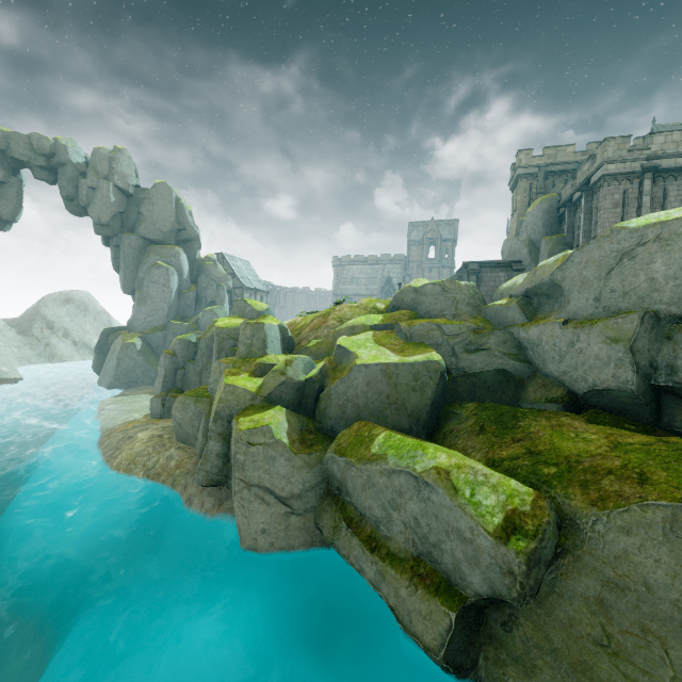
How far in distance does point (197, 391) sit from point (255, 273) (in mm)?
51465

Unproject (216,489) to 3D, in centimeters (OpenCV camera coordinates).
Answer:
(-517, 620, 1421)

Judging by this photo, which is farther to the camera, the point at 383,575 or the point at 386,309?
the point at 386,309

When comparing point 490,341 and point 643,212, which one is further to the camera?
point 643,212

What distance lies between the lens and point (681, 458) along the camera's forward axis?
7.39 meters

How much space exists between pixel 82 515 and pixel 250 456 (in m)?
10.9

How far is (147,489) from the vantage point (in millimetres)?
15797

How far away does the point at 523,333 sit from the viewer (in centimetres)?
1304

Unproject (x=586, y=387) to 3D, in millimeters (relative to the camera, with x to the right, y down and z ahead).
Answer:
(7563, 1427, 10500)

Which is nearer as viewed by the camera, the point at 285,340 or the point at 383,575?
the point at 383,575

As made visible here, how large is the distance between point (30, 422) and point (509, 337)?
151 feet

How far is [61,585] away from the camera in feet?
45.3

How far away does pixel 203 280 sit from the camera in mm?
46469

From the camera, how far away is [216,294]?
46.4m

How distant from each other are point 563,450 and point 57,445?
29.4 metres

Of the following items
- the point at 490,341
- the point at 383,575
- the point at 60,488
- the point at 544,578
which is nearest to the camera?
the point at 544,578

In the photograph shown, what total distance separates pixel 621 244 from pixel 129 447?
75.5 feet

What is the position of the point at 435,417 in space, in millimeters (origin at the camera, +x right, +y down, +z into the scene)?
(3440, 2779, 12438)

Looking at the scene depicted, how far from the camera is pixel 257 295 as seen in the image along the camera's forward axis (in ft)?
207

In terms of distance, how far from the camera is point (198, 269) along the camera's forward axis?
156 feet

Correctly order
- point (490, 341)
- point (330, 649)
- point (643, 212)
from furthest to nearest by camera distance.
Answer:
point (643, 212) → point (490, 341) → point (330, 649)

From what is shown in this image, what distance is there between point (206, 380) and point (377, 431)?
15.0m

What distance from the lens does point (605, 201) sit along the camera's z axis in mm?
20094
